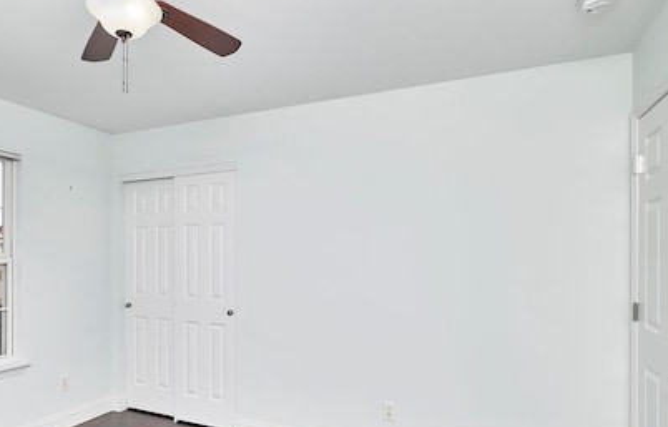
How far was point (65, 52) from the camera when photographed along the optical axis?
2375 millimetres

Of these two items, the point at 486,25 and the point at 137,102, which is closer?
the point at 486,25

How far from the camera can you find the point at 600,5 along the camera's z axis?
228 cm

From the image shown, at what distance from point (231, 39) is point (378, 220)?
1.76m

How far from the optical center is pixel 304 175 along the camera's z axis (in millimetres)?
3423

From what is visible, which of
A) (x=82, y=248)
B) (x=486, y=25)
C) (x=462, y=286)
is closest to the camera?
(x=486, y=25)

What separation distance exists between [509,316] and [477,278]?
29 centimetres

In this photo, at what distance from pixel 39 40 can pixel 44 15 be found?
0.29m

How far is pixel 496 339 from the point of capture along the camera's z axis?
293 cm

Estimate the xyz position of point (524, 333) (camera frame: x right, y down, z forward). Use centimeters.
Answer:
(111, 74, 289)

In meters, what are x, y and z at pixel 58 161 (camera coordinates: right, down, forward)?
(-2.28, -0.43, 3.44)

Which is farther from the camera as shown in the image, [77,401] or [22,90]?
[77,401]

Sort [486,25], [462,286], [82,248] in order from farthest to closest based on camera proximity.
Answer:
[82,248], [462,286], [486,25]

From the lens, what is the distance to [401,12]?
2.28 m

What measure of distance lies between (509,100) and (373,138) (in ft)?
2.75

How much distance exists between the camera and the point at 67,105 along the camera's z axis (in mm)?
3199

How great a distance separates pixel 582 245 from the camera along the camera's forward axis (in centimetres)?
286

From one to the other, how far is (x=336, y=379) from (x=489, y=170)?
5.68ft

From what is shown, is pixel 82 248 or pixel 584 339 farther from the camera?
pixel 82 248

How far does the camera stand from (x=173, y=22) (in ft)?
5.60

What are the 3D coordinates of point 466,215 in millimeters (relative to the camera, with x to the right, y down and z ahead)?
(806, 30, 3068)

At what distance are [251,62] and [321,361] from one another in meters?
2.08

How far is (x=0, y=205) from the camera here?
3029 millimetres
